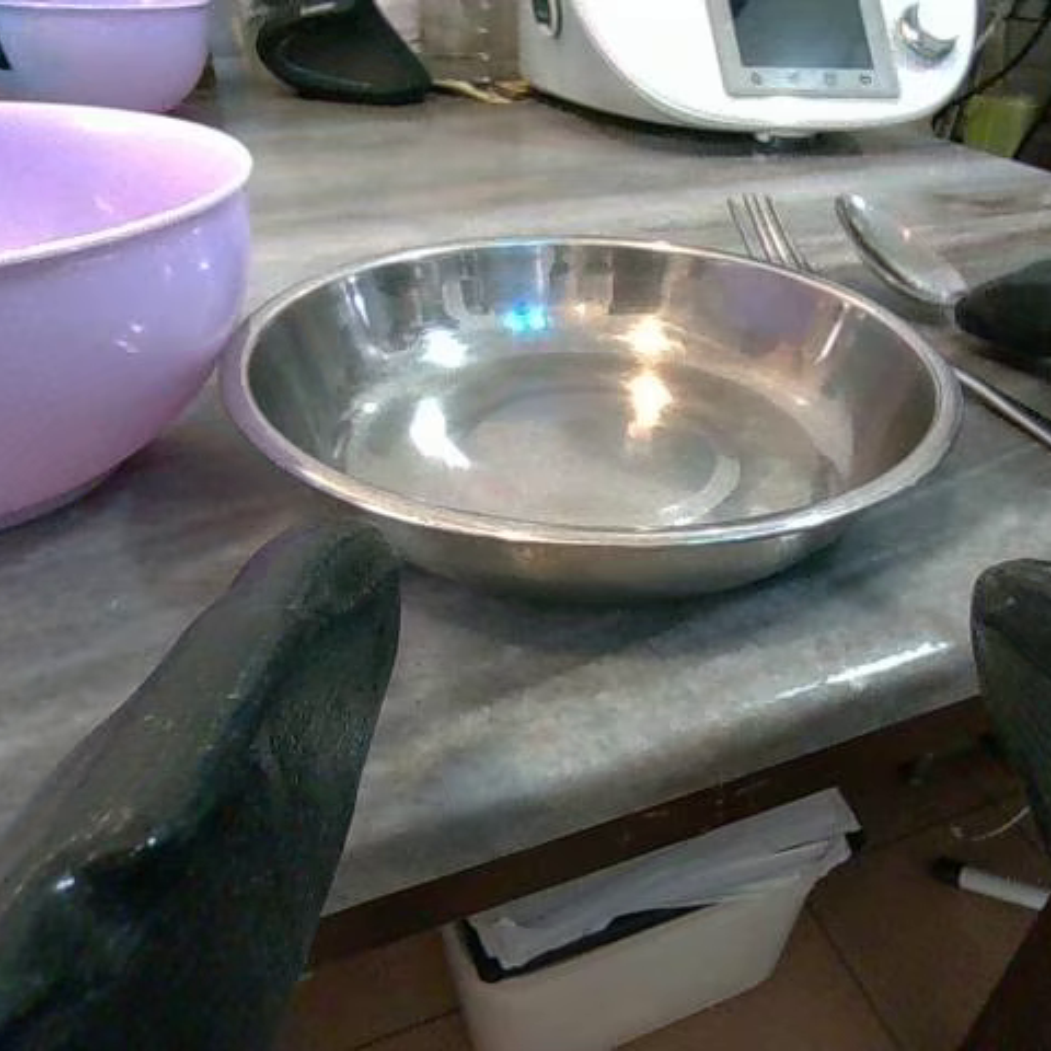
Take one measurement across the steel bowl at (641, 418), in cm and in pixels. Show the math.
Physical span ≈ 14.7 cm
Endpoints: (233, 418), (957, 418)
Span in the image = 957 - 233 = 724 px
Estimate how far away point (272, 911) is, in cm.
6.8
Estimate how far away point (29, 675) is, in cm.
15.2
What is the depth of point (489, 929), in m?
0.61
